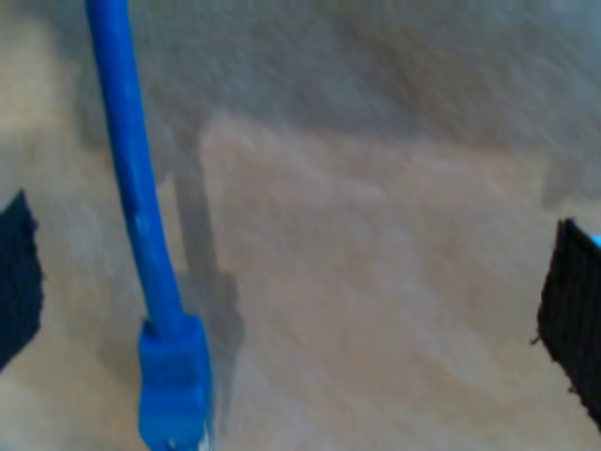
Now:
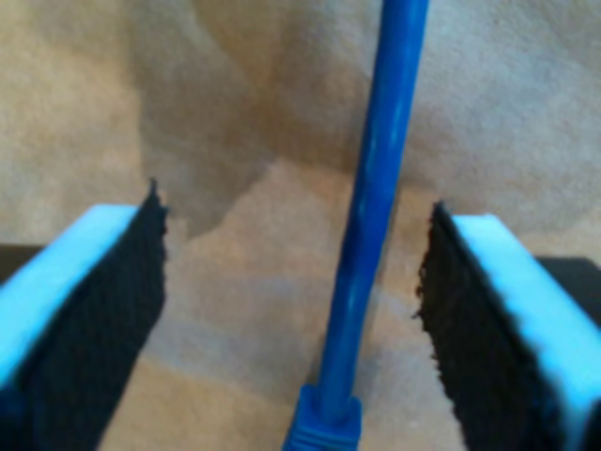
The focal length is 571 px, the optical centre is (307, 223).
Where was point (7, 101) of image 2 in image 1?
out of view
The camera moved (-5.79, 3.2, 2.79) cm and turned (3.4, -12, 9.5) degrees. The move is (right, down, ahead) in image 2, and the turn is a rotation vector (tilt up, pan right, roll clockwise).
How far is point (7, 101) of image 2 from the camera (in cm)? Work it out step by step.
Match in image 1: out of view, so can't triangulate
Depth ≈ 11.3 cm
